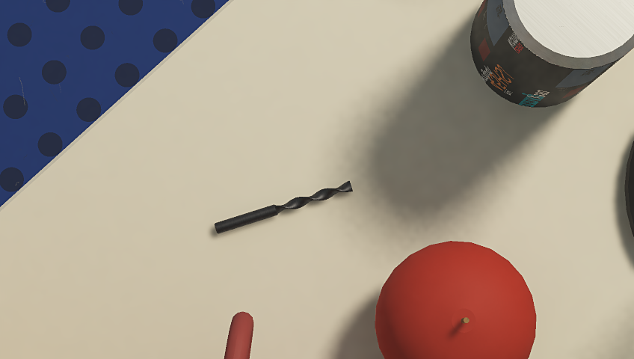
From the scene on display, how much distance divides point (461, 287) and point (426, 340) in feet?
0.093

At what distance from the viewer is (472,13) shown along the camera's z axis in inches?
31.39

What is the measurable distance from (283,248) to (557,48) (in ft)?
0.605

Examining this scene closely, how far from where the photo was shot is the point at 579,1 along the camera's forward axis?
67.5 centimetres

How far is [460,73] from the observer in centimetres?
79.4

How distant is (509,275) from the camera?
729mm

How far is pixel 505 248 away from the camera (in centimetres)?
78.6

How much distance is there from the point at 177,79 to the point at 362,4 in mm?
99

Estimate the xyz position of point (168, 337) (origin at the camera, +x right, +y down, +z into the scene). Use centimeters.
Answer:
(-7.2, 7.7, 77.8)

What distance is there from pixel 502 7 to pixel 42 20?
103.1 centimetres

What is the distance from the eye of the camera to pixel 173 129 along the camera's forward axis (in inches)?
31.03

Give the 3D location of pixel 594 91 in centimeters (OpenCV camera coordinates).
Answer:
(13.8, -4.4, 79.5)

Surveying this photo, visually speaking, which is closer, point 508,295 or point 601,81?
point 508,295

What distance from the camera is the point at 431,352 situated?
2.348 ft

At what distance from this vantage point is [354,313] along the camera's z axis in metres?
0.781

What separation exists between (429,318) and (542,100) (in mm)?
126

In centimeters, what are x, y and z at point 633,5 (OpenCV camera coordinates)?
(13.4, -7.3, 67.5)

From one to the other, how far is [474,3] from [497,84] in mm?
51

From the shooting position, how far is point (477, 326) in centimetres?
71.3

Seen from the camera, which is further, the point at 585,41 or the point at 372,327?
the point at 372,327

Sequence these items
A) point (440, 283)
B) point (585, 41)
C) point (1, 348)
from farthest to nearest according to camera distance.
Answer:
1. point (1, 348)
2. point (440, 283)
3. point (585, 41)

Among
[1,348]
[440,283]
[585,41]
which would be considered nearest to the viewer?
[585,41]
